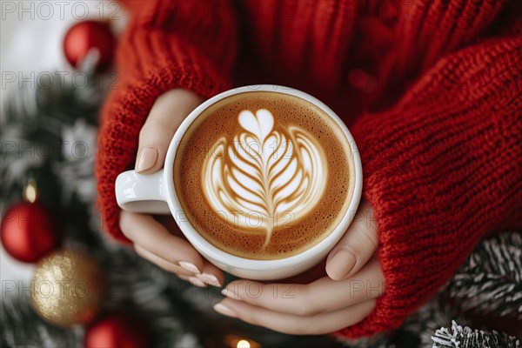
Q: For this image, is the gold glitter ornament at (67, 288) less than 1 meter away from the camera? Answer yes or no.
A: yes
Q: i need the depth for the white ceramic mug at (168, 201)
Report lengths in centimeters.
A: 43.4
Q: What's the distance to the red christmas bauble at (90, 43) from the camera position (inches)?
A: 24.0
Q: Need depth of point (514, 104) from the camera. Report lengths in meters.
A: 0.486
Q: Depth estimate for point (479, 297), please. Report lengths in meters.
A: 0.489
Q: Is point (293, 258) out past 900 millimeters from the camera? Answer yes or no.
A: no
